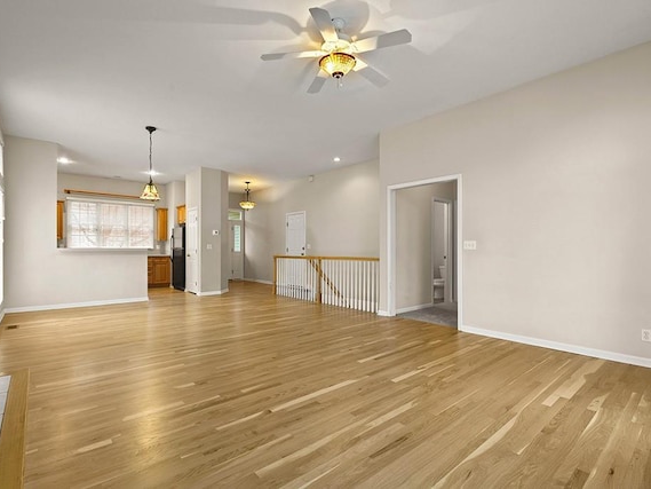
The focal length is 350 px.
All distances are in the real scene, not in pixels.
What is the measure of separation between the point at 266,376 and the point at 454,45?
3.48 m

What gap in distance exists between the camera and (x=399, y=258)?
227 inches

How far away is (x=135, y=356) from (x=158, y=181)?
756 cm

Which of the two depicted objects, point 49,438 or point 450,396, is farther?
point 450,396

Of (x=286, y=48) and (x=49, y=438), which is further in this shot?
(x=286, y=48)

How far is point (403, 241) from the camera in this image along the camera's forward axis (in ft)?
19.1

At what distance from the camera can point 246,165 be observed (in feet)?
26.6

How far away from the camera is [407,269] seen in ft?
19.4

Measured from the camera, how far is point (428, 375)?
3.04 meters

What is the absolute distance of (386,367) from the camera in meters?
3.24

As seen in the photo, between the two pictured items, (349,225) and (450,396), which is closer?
(450,396)

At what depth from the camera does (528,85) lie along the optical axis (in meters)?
4.00

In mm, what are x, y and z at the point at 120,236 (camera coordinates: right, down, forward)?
(-5586, -219, 9563)

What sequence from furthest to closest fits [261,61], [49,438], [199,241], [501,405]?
[199,241] → [261,61] → [501,405] → [49,438]

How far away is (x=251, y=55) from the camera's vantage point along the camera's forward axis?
345 centimetres

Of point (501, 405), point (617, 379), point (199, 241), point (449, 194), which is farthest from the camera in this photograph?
point (199, 241)

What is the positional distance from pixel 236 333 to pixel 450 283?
4.60m

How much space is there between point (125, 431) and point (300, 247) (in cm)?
771

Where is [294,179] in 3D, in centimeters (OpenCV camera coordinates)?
(-87, -184, 980)

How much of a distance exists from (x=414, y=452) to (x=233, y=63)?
147 inches

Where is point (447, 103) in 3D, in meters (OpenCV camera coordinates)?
(1.61, -1.85, 4.53)

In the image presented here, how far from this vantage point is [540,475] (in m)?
1.71

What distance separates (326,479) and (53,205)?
702 centimetres
